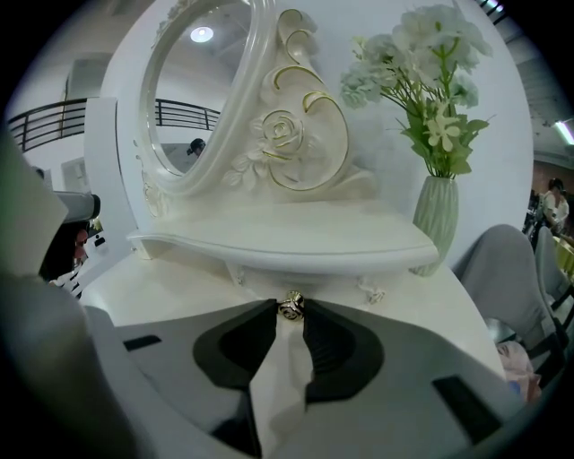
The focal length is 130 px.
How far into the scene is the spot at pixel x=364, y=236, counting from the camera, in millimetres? 83mm
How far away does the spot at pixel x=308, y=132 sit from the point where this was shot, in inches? 5.9in
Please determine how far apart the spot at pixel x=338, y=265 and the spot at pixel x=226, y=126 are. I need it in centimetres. 24.1cm
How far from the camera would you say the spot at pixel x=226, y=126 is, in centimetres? 17.0cm
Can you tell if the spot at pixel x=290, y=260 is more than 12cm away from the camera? no
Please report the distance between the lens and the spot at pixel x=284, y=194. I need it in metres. 0.199m
